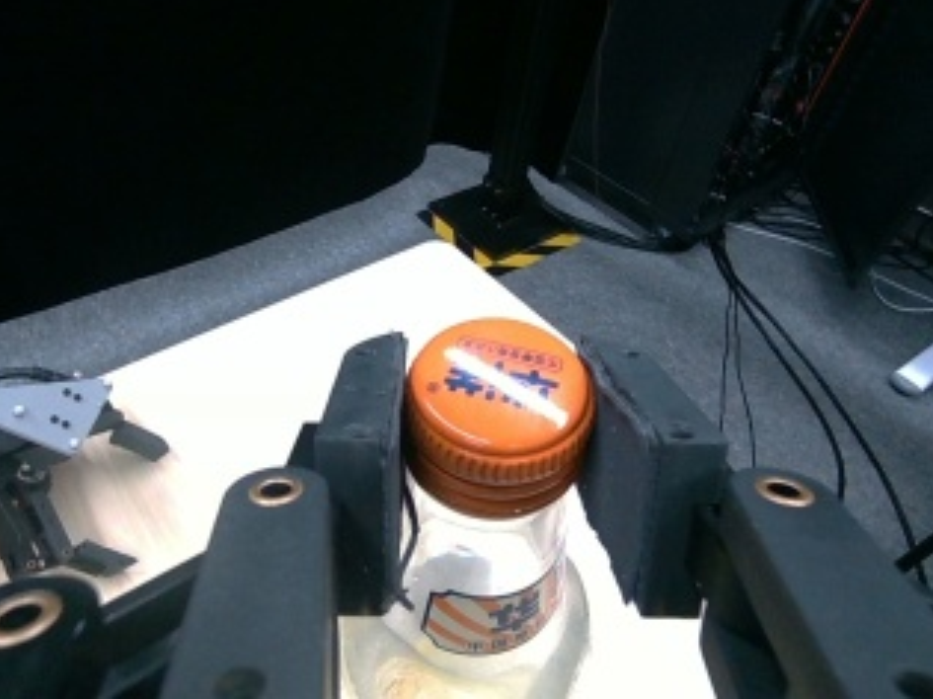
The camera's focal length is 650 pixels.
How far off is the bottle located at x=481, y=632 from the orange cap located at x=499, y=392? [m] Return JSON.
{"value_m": 0.042}
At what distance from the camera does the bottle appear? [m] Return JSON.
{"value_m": 0.103}
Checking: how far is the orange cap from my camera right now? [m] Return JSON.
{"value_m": 0.090}
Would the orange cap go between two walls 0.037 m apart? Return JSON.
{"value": true}
